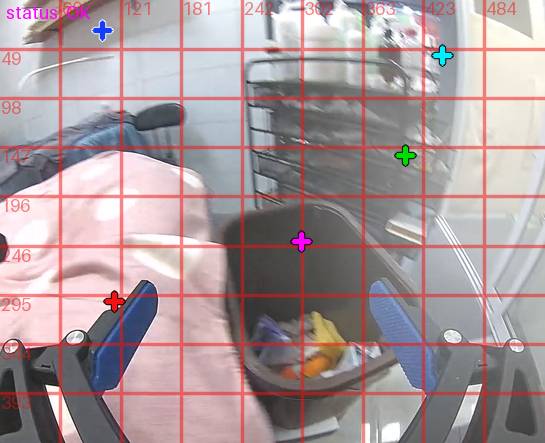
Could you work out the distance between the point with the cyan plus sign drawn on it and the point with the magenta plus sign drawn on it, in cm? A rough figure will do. Roughly 136cm.
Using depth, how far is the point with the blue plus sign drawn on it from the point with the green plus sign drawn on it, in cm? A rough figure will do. About 173cm, straight-line.
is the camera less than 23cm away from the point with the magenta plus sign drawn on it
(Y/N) N
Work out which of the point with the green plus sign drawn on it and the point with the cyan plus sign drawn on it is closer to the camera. The point with the green plus sign drawn on it is nearer.
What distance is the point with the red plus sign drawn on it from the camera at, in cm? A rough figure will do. 18cm from the camera.
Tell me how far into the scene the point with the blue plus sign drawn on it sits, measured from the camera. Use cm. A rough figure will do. Roughly 103cm.
